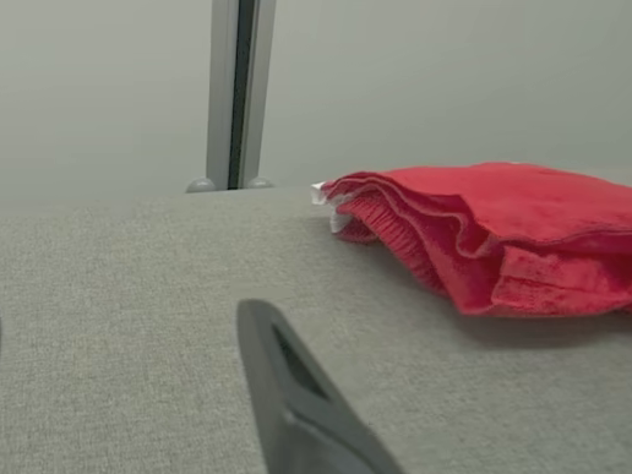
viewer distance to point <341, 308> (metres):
0.32
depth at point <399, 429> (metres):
0.25
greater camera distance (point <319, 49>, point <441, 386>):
point <319, 49>
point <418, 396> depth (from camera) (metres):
0.27
